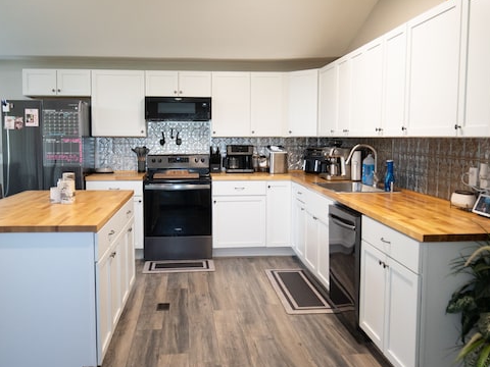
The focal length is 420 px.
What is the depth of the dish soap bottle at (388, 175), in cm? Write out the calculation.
Edge pixels: (390, 159), (388, 191)
Real span ≈ 25.4 cm
Apparent span = √((390 - 388)² + (191 - 159)²) = 32 px
Depth = focal length × real span / apparent span = 420 × 25.4 / 32 = 333.4 cm
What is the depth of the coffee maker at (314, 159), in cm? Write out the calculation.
Edge pixels: (314, 146), (314, 174)
Real span ≈ 31.4 cm
Apparent span = 174 - 146 = 28 px
Depth = focal length × real span / apparent span = 420 × 31.4 / 28 = 471.0 cm
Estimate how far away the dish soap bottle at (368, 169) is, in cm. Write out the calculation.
Edge pixels: (368, 154), (367, 185)
Real span ≈ 26.9 cm
Apparent span = √((368 - 367)² + (185 - 154)²) = 31 px
Depth = focal length × real span / apparent span = 420 × 26.9 / 31 = 364.5 cm
